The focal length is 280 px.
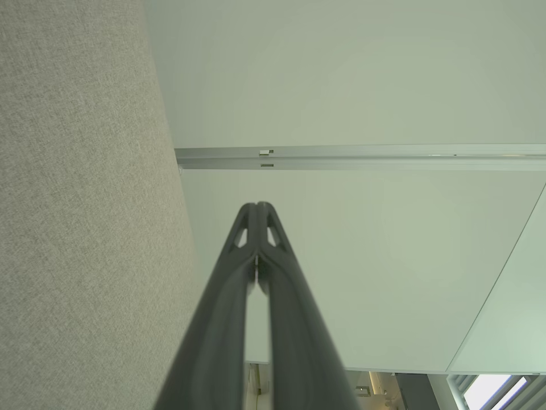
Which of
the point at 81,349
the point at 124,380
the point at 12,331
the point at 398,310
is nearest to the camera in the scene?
the point at 12,331

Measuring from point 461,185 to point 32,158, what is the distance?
84.9 centimetres

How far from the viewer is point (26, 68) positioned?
0.143 meters

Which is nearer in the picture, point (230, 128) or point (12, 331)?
point (12, 331)

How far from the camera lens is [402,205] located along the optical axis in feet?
2.518

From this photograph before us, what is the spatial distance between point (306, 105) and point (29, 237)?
0.579 m

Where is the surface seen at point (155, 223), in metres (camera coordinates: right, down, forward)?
(-0.136, 0.022, 0.313)

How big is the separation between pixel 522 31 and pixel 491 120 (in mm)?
176

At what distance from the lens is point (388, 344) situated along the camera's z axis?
109.3 cm

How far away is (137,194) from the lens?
0.893ft

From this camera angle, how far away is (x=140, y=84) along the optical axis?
10.94 inches

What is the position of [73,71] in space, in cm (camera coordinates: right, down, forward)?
(-14.1, -9.5, 17.9)

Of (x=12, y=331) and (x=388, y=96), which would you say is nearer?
(x=12, y=331)

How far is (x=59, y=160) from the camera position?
16.9cm

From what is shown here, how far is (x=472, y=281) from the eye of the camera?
36.19 inches

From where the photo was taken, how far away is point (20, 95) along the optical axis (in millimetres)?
140

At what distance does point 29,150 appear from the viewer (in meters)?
0.147

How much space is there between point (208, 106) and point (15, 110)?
54.3 centimetres

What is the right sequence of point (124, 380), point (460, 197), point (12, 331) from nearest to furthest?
point (12, 331) < point (124, 380) < point (460, 197)

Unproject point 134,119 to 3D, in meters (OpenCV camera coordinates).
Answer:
(-0.139, -0.086, 0.266)

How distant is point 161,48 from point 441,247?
91.0 centimetres

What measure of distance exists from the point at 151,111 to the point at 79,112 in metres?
0.125

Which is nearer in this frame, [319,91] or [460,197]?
[319,91]
